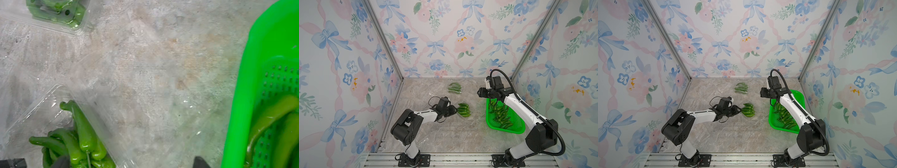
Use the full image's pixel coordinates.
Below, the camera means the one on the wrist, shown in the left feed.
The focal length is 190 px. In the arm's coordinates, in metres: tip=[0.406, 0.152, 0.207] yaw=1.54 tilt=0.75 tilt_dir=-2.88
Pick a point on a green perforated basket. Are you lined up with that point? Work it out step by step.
Green perforated basket: at (287, 10)
Spot straight below the gripper: (171, 129)
Error right in the image: about 0.121 m
Error up in the image: about 0.111 m
Image right, in the arm's axes = (cos(yaw), sin(yaw)) = (cos(1.54), sin(1.54)) = (0.031, 1.000)
Image up, in the arm's axes = (-sin(yaw), cos(yaw)) = (-1.000, 0.031)
Move = error right * image right + error up * image up = 0.121 * (0.031, 1.000) + 0.111 * (-1.000, 0.031) = (-0.107, 0.124) m
New position = tip + move = (0.406, 0.152) + (-0.107, 0.124) = (0.299, 0.276) m
Length of the move = sqrt((-0.107)^2 + 0.124^2) = 0.164 m
Lined up (within 0.02 m)? 0.164 >= 0.02, so no
